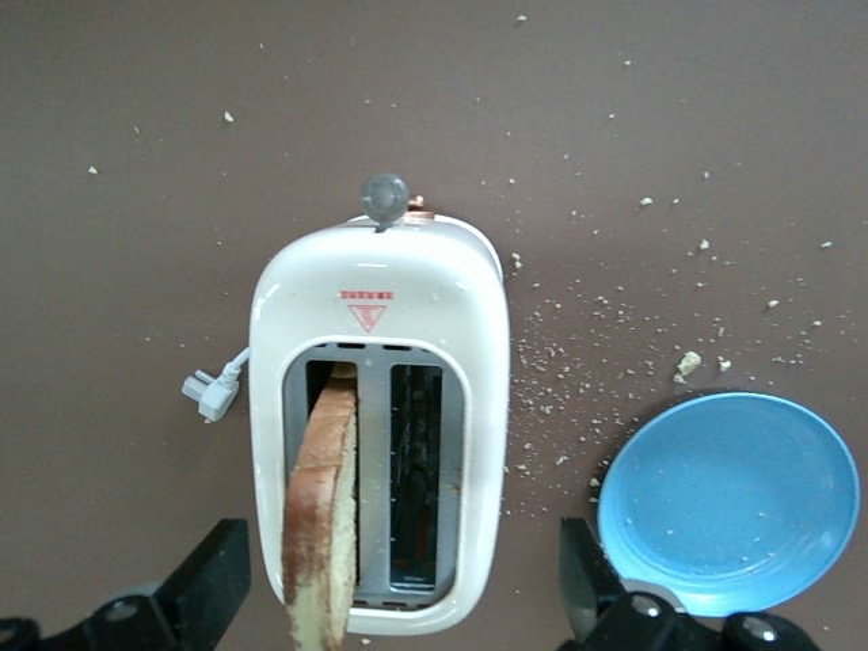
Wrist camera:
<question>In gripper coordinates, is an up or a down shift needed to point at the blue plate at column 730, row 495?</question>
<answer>down</answer>
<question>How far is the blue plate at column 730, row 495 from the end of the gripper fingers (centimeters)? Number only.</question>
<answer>36.7</answer>
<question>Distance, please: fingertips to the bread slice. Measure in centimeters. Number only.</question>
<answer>5.4</answer>
